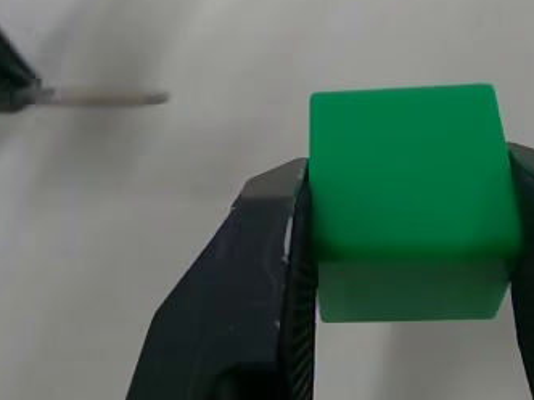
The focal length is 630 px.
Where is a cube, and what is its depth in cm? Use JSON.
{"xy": [417, 235], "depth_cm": 8.0}
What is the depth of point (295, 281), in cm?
6.8
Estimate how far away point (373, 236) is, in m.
0.081
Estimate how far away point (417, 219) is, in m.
0.082
